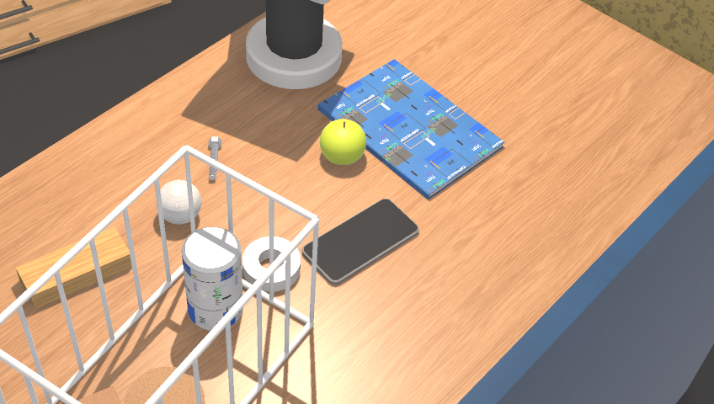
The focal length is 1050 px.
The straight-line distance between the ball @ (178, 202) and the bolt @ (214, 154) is 0.13 meters.
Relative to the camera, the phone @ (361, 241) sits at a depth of 1.34 meters.
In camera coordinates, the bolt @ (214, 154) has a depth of 1.41 meters.
